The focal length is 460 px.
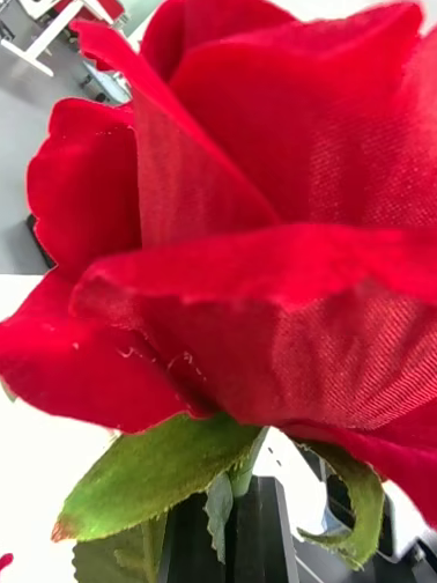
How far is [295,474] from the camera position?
795 mm

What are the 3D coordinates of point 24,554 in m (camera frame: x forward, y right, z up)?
(0.443, -0.181, -0.246)

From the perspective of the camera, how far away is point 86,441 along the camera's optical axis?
1.949ft

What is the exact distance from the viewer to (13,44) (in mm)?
3929

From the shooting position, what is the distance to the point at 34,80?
12.942ft

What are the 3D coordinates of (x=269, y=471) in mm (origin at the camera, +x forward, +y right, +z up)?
(798, 89, -309)

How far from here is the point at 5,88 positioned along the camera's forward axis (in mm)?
3332

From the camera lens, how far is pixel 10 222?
230.2 cm

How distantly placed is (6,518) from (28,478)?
0.163 ft

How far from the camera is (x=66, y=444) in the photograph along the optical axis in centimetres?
56.5

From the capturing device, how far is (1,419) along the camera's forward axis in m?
0.516

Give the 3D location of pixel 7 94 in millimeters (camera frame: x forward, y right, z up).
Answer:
(3307, -1569, 1470)

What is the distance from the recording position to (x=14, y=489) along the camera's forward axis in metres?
0.475
